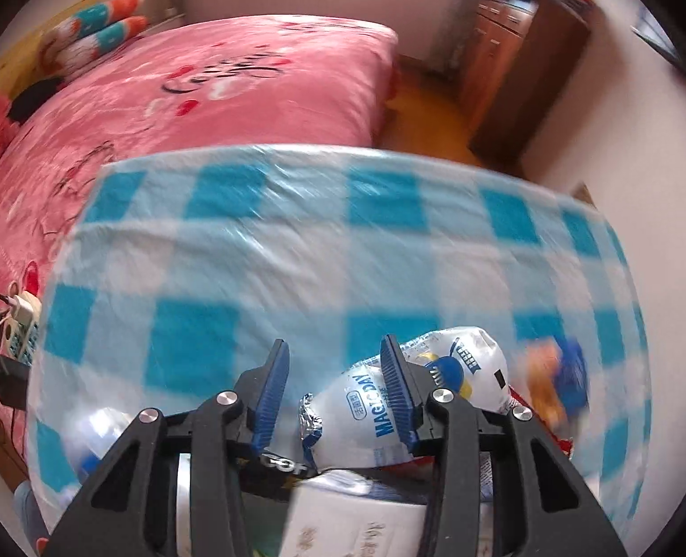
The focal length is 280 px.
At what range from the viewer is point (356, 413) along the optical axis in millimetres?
95

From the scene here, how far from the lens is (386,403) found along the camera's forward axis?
9.4 cm

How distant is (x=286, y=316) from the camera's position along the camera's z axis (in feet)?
0.46

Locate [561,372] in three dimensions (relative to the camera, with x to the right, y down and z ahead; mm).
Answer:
(137, 59, 122)

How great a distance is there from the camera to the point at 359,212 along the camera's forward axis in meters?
0.18

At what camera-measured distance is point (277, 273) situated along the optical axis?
15.1cm

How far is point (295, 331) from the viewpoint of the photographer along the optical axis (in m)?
0.14

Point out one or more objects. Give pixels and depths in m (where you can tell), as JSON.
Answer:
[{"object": "white box", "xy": [353, 521]}, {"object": "pink bed", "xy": [205, 97], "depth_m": 0.373}, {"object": "wooden cabinet", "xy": [518, 75], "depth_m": 0.751}, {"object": "checked cloth", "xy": [294, 253], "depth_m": 0.158}]

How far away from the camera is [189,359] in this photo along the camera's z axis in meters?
0.12

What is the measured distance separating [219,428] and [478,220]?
8.03 inches

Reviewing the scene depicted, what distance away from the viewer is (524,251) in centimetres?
18.1

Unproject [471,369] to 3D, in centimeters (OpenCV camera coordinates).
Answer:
(5.2, 3.7, 9.8)

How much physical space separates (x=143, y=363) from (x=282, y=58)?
665mm

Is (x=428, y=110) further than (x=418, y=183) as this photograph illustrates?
Yes

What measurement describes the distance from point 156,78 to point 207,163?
0.61m

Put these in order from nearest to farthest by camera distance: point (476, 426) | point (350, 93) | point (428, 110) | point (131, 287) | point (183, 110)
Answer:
point (476, 426) < point (131, 287) < point (183, 110) < point (350, 93) < point (428, 110)

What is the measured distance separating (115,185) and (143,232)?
7.8 centimetres

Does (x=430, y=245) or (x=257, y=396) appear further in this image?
(x=430, y=245)
